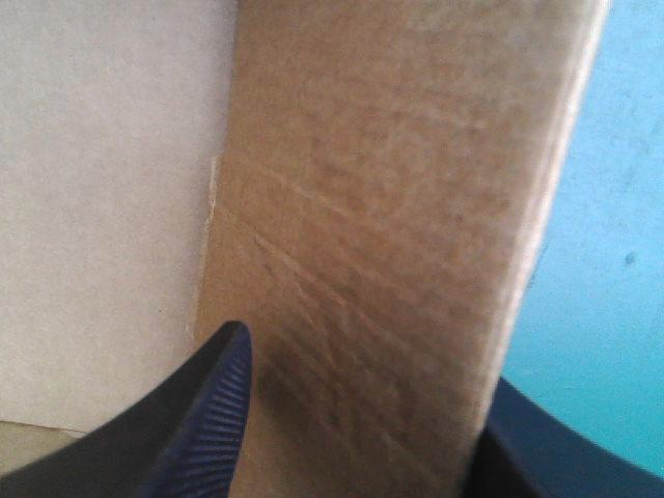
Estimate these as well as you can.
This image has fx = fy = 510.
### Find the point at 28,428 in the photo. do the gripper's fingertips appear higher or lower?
higher

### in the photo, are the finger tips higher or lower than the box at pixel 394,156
lower

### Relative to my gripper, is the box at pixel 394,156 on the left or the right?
right

